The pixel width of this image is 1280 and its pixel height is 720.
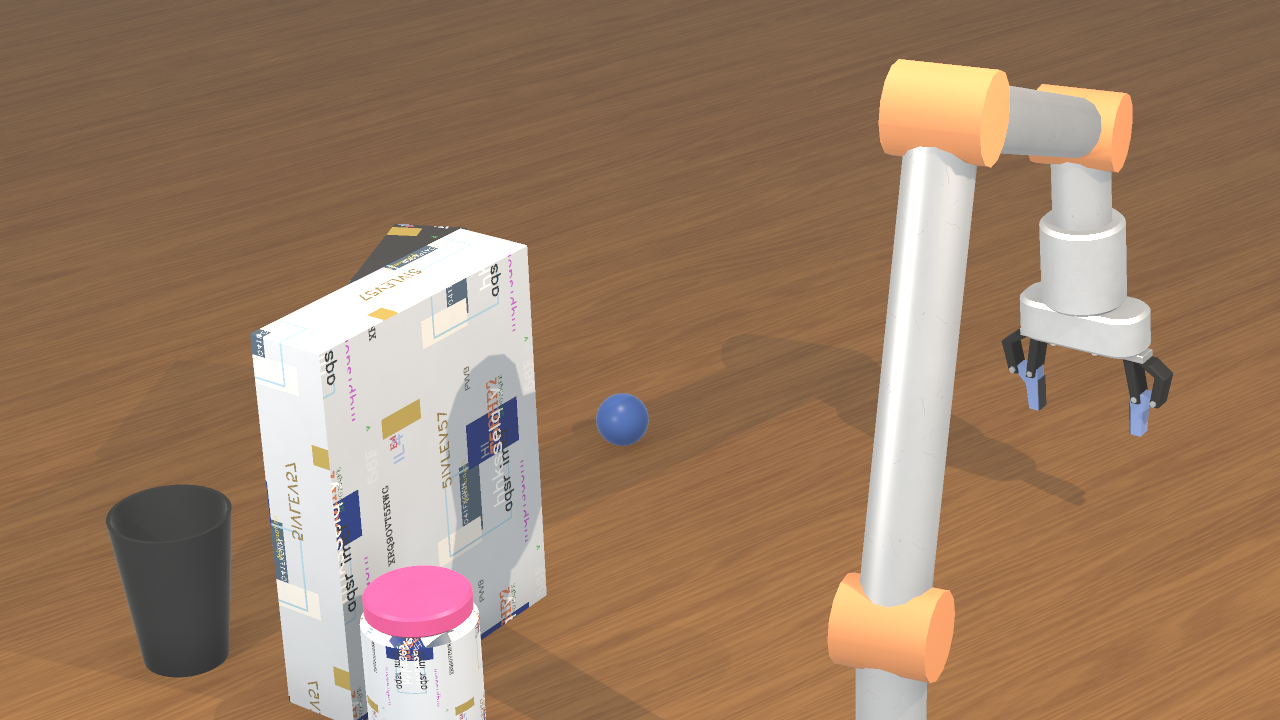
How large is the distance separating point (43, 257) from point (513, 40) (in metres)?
0.776

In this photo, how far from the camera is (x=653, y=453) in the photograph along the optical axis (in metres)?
2.067

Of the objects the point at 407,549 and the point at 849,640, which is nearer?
the point at 849,640

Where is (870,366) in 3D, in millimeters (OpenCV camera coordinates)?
(198, 6, 2204)

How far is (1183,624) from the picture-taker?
1799mm

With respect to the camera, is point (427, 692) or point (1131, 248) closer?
point (427, 692)

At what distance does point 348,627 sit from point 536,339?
634 mm

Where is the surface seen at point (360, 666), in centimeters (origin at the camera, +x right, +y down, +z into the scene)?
(-18.6, 20.4, 170.3)

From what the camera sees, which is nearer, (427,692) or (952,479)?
(427,692)

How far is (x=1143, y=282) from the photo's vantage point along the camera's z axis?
2349mm

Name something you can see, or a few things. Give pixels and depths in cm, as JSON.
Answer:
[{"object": "jar", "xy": [422, 646], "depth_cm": 161.5}, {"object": "cup", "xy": [176, 575], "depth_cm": 173.5}]

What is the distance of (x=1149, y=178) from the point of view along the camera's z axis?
258.8cm

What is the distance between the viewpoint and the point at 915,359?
1.473 metres

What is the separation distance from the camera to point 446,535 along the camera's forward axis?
5.735 ft

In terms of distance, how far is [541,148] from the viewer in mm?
2728

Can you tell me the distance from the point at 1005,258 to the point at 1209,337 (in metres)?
0.246

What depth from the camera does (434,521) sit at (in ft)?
5.687

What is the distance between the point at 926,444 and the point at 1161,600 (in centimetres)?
42.2
